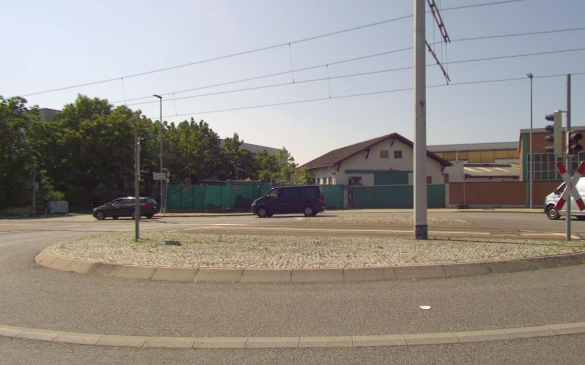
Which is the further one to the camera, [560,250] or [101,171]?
[101,171]

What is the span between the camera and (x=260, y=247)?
985 cm

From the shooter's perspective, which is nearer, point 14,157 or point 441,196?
point 441,196

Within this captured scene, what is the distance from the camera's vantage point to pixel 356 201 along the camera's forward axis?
36.8 meters

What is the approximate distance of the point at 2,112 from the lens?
42.4 metres

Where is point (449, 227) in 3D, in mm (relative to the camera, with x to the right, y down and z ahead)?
(6263, 1755, 17162)

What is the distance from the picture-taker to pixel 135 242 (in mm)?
11611

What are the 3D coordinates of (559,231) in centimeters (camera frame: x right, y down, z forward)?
(905, 162, 1442)

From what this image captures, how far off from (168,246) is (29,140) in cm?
4247

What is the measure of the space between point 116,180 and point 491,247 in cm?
4644

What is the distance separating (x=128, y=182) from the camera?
58.0 metres

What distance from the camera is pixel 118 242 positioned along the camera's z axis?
11.9 m

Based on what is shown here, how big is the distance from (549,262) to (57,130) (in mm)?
50546

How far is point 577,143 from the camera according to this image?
30.7m

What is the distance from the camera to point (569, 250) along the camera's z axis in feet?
25.8

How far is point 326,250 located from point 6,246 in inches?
405

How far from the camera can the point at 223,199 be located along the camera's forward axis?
35.2 metres

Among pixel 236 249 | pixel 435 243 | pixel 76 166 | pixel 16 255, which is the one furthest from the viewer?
pixel 76 166

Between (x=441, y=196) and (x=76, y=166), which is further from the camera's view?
(x=76, y=166)

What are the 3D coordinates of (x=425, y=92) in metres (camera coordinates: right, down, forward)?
(3.60, -2.38, 11.74)

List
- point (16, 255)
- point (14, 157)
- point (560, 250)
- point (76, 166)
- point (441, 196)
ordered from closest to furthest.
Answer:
point (560, 250) < point (16, 255) < point (441, 196) < point (76, 166) < point (14, 157)

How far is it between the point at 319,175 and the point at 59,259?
43.3m

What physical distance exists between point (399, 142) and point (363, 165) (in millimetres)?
4859
